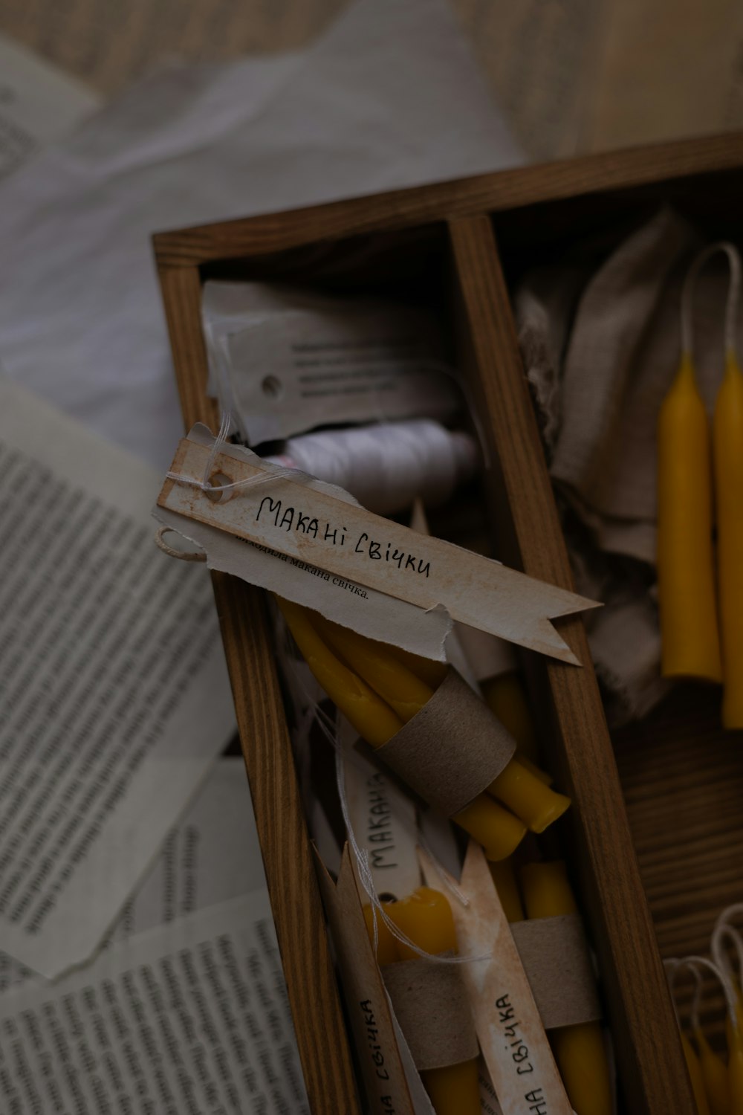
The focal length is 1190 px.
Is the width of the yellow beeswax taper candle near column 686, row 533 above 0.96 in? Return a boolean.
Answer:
false
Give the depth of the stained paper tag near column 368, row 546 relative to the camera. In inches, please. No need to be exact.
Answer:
roughly 11 in
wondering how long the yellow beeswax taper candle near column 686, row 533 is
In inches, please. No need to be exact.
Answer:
roughly 3 in
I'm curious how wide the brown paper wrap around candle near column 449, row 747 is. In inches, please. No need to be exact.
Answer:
roughly 1 in
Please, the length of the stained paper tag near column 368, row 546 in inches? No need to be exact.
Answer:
roughly 4 in
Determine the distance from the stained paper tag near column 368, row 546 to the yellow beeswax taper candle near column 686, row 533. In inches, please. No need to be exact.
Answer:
roughly 4 in
